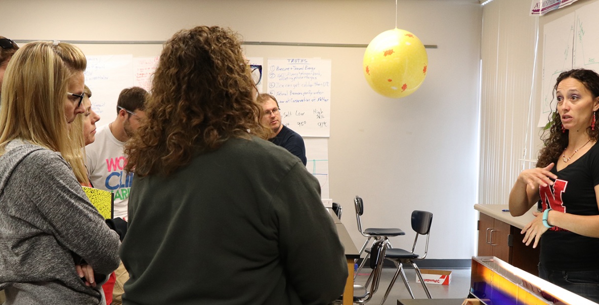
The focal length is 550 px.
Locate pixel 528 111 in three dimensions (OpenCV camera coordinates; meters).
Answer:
(1.80, -0.32, 4.41)

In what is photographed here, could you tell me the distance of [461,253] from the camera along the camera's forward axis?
18.6 feet

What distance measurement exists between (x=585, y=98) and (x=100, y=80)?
14.5 ft

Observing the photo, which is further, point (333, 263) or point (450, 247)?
point (450, 247)

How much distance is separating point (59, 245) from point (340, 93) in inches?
174

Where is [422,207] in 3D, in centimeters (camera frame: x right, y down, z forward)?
(123, 55, 559)

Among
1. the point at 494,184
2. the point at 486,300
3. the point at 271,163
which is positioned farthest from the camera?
the point at 494,184

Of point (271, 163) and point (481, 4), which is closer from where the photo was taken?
point (271, 163)

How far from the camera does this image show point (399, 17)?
5.46m

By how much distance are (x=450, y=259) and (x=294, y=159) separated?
4.95m

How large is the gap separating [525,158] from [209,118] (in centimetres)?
392

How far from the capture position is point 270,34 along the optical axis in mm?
5413

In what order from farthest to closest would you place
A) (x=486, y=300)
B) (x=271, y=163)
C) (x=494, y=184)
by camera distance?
(x=494, y=184) → (x=486, y=300) → (x=271, y=163)

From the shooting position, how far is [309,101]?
546cm

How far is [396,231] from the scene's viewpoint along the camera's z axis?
4.76 metres

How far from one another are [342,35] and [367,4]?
15.0 inches

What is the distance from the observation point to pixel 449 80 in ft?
18.2

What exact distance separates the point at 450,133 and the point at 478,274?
3.92 meters

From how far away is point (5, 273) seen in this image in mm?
1226

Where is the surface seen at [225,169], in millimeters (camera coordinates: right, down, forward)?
(-142, 33, 1058)

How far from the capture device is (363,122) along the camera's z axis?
5521 millimetres

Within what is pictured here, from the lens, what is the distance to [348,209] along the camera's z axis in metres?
5.59

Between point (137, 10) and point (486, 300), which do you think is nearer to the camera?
point (486, 300)
